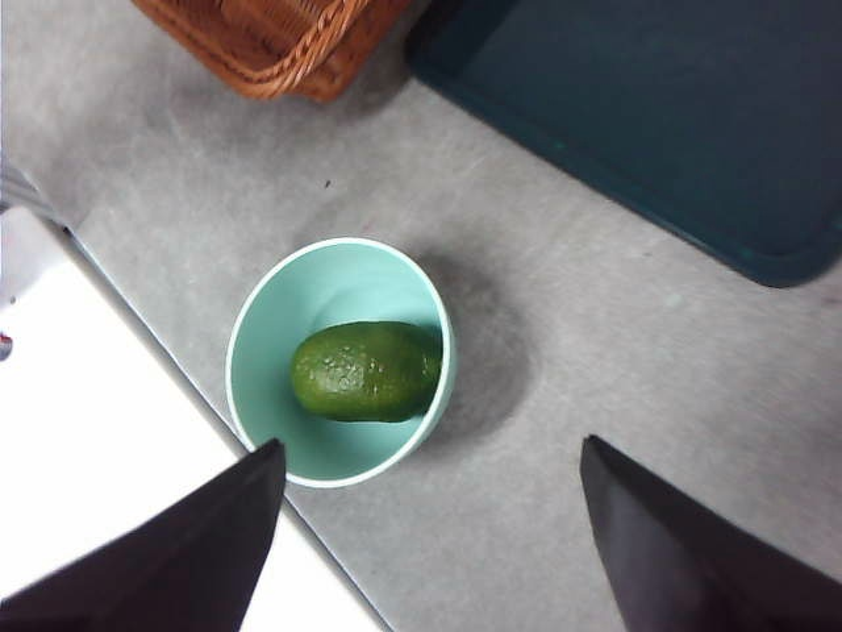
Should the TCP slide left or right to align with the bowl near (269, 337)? Compared with the jaws, the bowl near (269, 337) is off to the left.
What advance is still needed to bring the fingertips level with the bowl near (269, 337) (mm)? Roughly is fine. The approach depth from the fingertips to the bowl near (269, 337) is about 189mm.
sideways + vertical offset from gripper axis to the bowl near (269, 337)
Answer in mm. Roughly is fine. In the end effector's frame, pointing the fingers straight at the bowl near (269, 337) calls for a shift of 88mm left and 55mm down.
